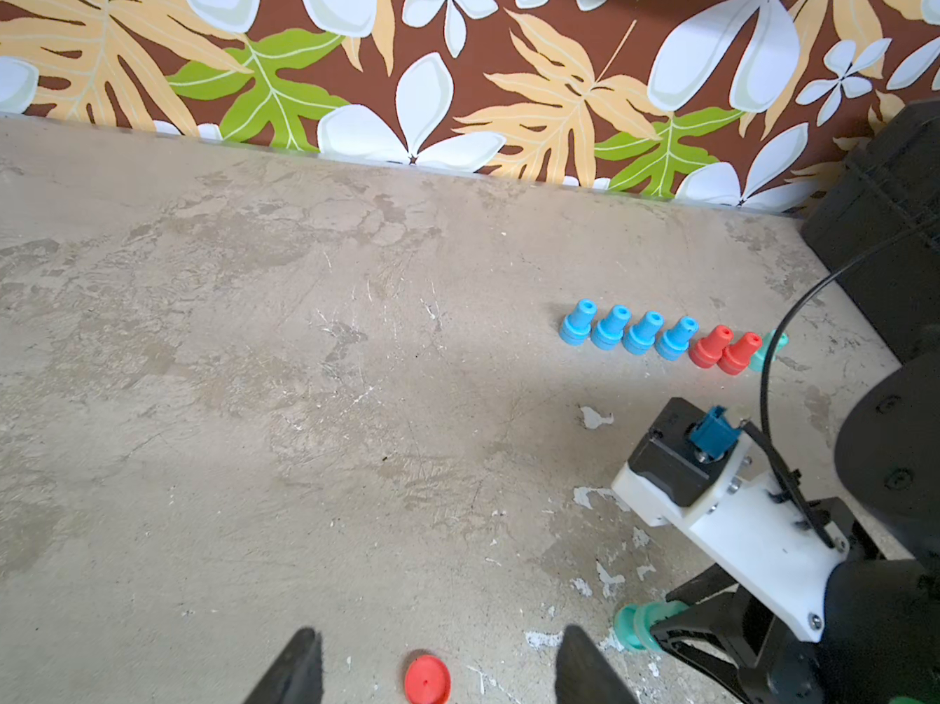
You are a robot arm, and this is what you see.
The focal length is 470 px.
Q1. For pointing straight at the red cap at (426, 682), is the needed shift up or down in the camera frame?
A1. down

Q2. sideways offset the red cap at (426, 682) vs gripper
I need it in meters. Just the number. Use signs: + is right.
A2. -0.010

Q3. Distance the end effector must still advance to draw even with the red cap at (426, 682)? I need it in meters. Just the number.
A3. 0.107

